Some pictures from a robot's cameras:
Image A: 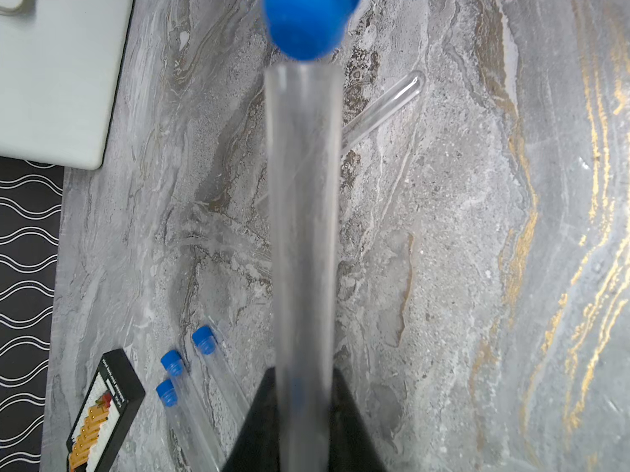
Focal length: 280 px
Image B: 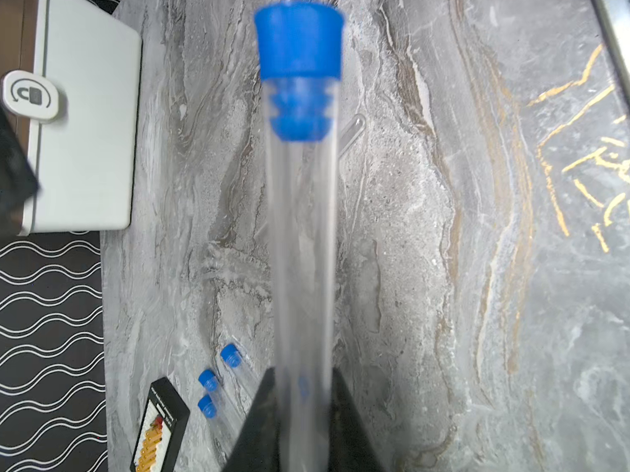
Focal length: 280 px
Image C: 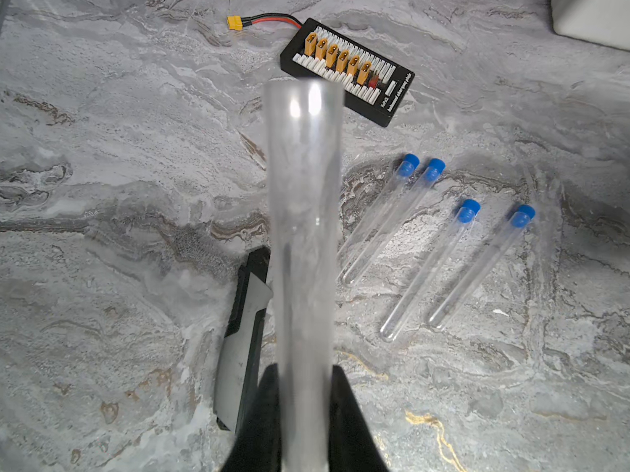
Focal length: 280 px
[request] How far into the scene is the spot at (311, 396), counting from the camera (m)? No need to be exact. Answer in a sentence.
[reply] The spot at (311, 396) has a depth from the camera of 0.07 metres.
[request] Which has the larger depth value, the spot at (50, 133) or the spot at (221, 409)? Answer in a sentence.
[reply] Between the spot at (50, 133) and the spot at (221, 409), the object deeper in the scene is the spot at (50, 133).
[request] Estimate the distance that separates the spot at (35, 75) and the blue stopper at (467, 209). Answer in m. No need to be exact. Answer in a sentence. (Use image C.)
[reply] The vector from the spot at (35, 75) to the blue stopper at (467, 209) has a length of 0.48 metres.
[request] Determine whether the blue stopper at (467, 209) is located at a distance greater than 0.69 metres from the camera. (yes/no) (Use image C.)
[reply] No.
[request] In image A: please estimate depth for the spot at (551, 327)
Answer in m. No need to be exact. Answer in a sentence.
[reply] Measured from the camera, the spot at (551, 327) is 0.15 metres away.
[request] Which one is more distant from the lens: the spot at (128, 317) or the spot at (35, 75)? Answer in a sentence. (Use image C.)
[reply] When the spot at (128, 317) and the spot at (35, 75) are compared by camera distance, the farther is the spot at (35, 75).
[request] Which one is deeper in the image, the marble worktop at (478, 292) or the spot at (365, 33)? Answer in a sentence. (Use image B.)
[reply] Of the spot at (365, 33) and the marble worktop at (478, 292), the more distant from the viewpoint is the spot at (365, 33).
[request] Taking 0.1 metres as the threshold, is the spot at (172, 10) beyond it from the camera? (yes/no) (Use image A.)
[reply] Yes.
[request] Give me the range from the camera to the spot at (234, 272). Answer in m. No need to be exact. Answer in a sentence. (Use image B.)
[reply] The distance between the lens and the spot at (234, 272) is 0.32 metres.
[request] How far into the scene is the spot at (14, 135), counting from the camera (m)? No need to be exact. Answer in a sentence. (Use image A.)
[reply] The camera's distance to the spot at (14, 135) comes out to 0.30 metres.
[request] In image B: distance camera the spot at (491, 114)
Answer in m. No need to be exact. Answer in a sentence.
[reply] Looking through the camera, the spot at (491, 114) is about 0.18 metres away.
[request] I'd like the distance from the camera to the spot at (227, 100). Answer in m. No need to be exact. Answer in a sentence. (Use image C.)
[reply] The depth of the spot at (227, 100) is 0.31 metres.
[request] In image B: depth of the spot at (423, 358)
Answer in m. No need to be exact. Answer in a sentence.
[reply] The z-distance from the camera to the spot at (423, 358) is 0.21 metres.
